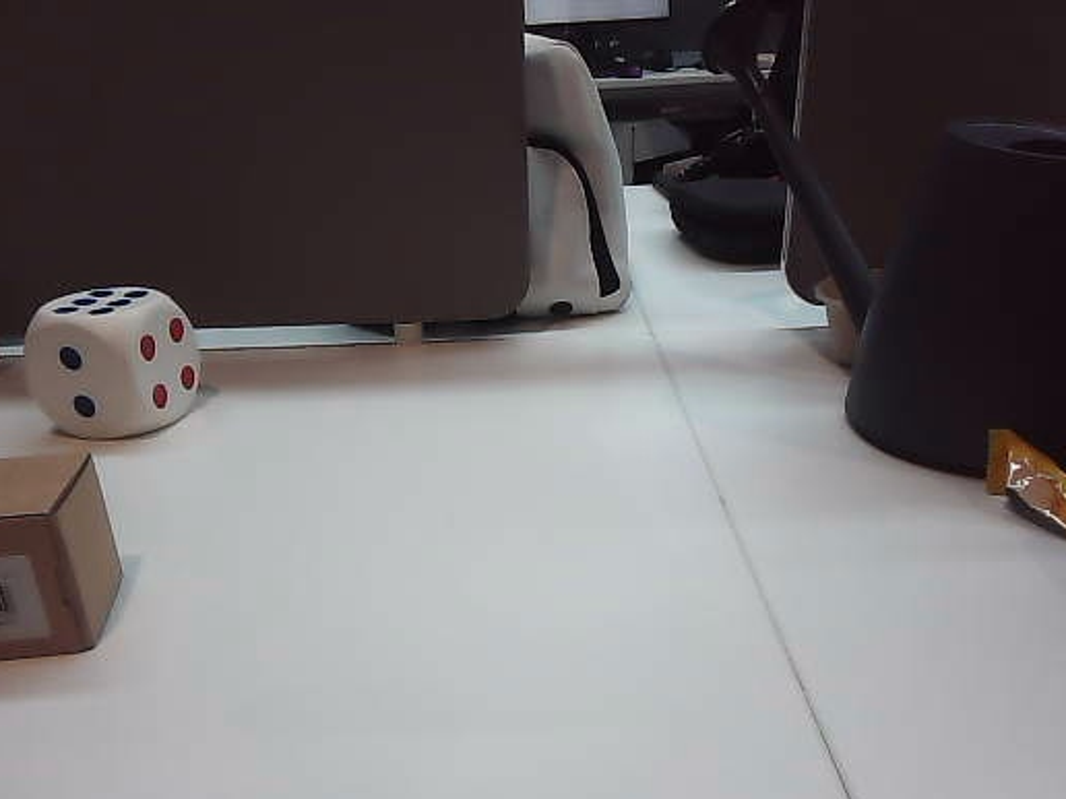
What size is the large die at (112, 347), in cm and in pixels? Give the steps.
True span ≈ 10.1 cm
Opposite edges: (112, 288), (112, 436)
Span in the image = 436 − 288 = 148 px
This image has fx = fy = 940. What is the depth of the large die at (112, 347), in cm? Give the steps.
Distance = focal length × true span ÷ span in the image = 940 × 10.1 ÷ 148 = 64.1 cm
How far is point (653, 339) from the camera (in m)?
0.768
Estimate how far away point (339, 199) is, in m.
0.718
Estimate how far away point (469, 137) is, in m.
0.696
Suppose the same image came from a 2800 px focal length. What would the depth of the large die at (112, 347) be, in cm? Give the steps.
Distance = focal length × true span ÷ span in the image = 2800 × 10.1 ÷ 148 = 191.1 cm
